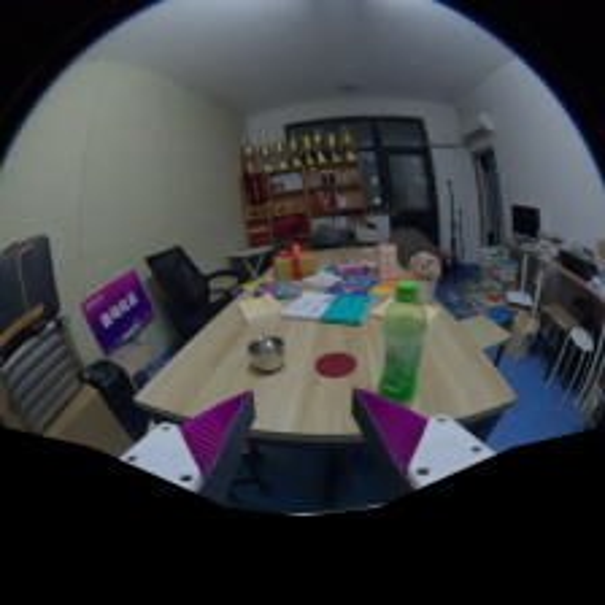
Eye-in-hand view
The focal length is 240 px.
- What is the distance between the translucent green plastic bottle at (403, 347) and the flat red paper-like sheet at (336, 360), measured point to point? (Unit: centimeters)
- It's about 24.2 centimetres.
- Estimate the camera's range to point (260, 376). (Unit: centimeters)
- I'd estimate 49.8 centimetres.
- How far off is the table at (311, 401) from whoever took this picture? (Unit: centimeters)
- It's 41.0 centimetres away.
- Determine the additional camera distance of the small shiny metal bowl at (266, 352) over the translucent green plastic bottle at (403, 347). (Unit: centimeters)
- Just about 23.3 centimetres.
